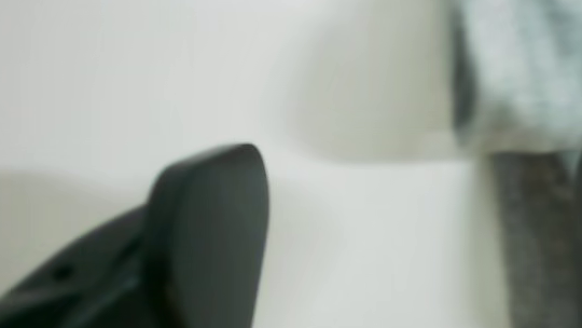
Prompt: Would you say the surface at <247, 53> sits under 40 centimetres away from the camera? Reply YES or NO.
Response: YES

Prompt: The surface at <385, 82>: more than 10 centimetres from the lens or not? Reply YES or NO.
Response: YES

Prompt: what is distance of the surface at <515, 265> to the camera
Answer in centimetres. Just the number.
Response: 15.0

Prompt: Given the surface at <477, 267> and the surface at <77, 276>, return the one closer to the camera.
Response: surface at <77, 276>

Prompt: Work out how far the surface at <55, 81> is from the camera's viewpoint. Answer in centimetres. Just the number.
Response: 15.6

Prompt: please estimate depth for the surface at <345, 0>
Answer in centimetres. Just the number.
Response: 15.4

